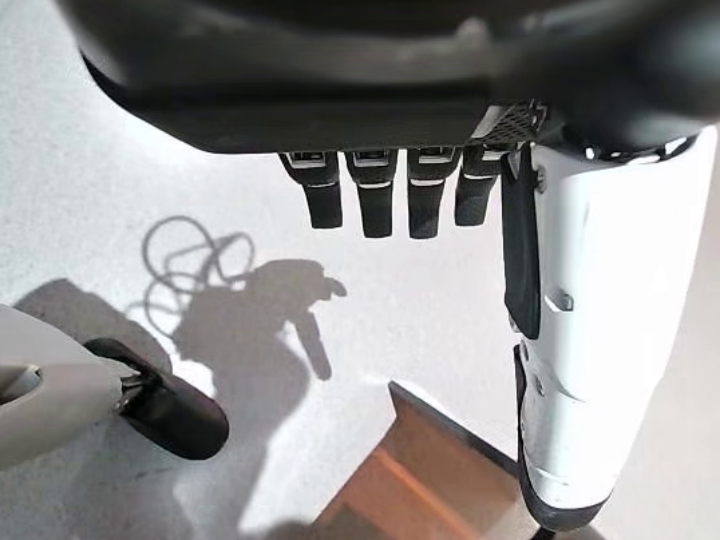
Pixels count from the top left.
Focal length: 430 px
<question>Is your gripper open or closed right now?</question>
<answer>It is open.</answer>
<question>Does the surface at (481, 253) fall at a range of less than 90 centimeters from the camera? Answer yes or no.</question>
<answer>yes</answer>
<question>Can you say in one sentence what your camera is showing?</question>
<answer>My black and white robotic hand is held over a pale surface, with an orange-brown box-like object near the bottom of the view.</answer>
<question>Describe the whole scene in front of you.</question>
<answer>A robotic hand with black fingertips and white casing reaches in from the edges of the view over a light grey surface. Strong light casts a dark shadow with looping, cable-like shapes on the surface. At the bottom there is part of an orange-brown, open-looking box.</answer>
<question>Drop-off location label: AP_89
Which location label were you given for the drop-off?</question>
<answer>The drop-off location label is AP_89.</answer>
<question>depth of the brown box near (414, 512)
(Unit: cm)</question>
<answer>approximately 56.2 centimeters</answer>
